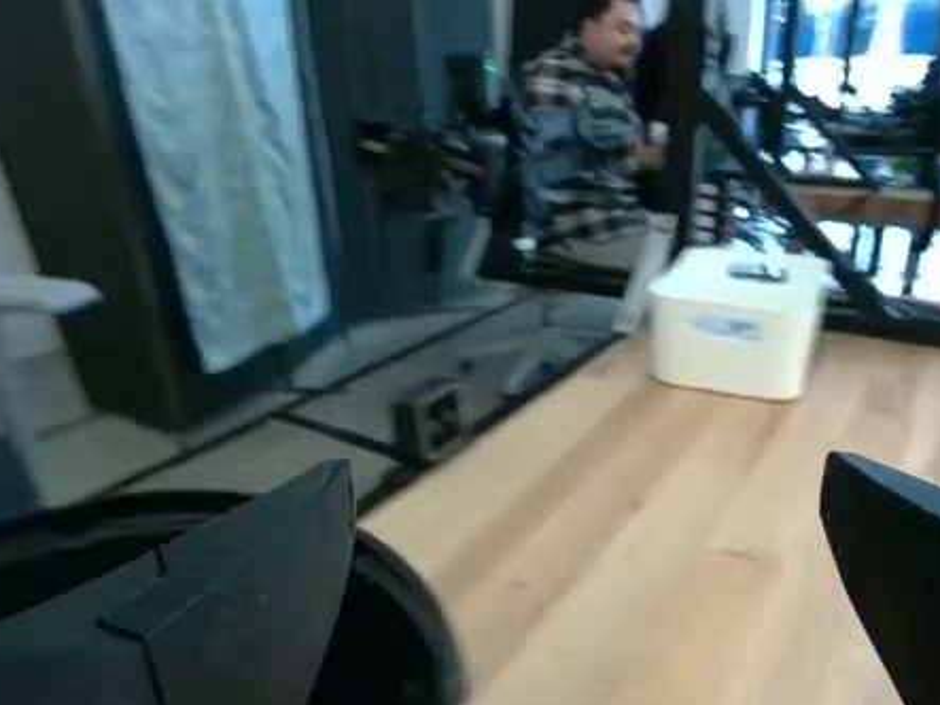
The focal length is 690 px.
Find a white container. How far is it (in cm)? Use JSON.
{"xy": [735, 325], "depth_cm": 55.1}
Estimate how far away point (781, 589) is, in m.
0.359
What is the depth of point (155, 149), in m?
1.914
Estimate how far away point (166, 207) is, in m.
1.976
